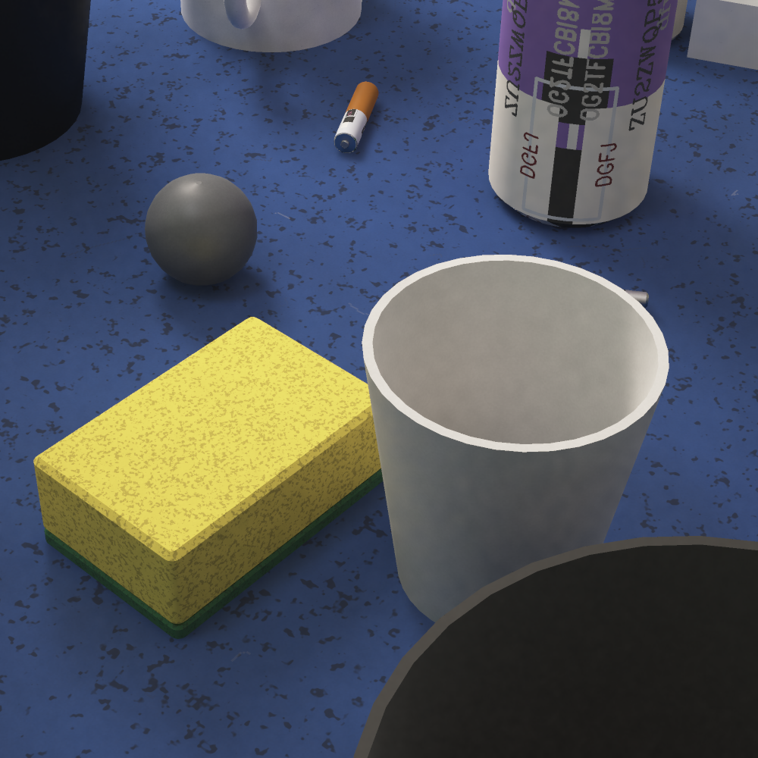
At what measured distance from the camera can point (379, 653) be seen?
499 millimetres

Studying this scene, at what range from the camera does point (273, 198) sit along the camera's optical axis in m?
0.680

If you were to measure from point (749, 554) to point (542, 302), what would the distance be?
0.125 meters

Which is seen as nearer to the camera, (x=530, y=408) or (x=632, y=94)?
(x=530, y=408)

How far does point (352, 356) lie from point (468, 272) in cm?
11.6

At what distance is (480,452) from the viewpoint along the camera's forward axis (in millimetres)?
437

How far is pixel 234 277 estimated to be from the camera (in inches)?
25.15

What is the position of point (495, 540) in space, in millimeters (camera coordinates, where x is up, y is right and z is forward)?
(-46, 33, 465)

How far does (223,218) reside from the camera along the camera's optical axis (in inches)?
23.89

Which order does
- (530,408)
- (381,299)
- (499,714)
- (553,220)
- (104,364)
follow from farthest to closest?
(553,220), (104,364), (530,408), (381,299), (499,714)

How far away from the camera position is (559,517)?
1.507 feet

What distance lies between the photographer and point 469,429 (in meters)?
0.529

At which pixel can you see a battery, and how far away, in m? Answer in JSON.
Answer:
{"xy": [356, 117], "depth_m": 0.710}

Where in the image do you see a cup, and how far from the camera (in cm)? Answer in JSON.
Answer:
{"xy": [509, 386], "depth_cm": 52.1}

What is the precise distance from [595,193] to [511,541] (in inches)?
8.97

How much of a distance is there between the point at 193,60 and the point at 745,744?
17.39 inches

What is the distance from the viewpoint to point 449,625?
38.5 cm

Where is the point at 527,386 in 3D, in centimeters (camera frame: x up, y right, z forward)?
(-0.3, 4.7, 52.0)

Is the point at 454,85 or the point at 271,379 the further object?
the point at 454,85
